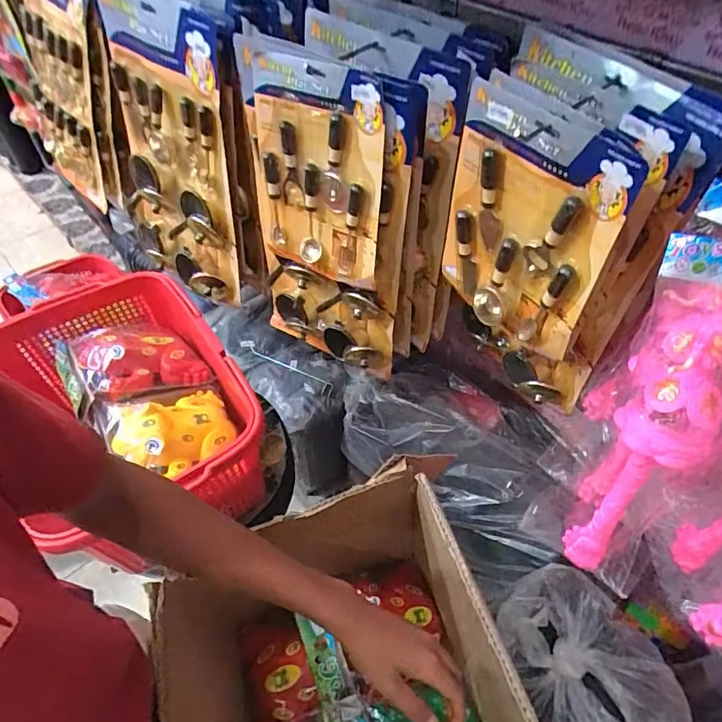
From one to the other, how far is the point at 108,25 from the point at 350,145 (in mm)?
522

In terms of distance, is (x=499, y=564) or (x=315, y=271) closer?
(x=315, y=271)

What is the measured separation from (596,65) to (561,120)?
13.6 cm

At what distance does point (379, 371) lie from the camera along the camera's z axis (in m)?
0.892

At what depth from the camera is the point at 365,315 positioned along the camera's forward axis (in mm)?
805

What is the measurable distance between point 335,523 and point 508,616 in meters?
0.338

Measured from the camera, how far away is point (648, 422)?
1.332 feet

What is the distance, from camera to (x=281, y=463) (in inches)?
32.01

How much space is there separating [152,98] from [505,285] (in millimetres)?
655

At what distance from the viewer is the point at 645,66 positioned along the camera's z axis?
0.527 m

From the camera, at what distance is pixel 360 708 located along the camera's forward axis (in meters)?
0.520

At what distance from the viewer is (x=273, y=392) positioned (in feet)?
3.710

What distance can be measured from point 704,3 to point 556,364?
45.0 cm

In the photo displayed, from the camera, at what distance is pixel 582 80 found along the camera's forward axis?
0.521m

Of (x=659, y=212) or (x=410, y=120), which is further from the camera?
(x=410, y=120)

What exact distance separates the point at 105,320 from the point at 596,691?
0.897 meters

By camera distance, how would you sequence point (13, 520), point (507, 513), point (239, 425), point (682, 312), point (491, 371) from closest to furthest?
point (13, 520)
point (682, 312)
point (239, 425)
point (507, 513)
point (491, 371)

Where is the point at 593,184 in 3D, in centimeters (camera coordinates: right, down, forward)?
(21.2, -16.0, 43.7)

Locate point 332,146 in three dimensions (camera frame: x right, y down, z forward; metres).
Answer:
(-0.036, -0.277, 0.644)

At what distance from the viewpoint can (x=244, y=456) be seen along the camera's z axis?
614 millimetres

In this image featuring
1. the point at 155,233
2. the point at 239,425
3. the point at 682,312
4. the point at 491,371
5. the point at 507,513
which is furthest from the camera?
the point at 491,371

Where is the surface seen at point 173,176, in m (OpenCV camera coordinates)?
(-0.326, -0.323, 0.888)

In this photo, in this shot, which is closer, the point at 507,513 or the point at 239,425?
the point at 239,425
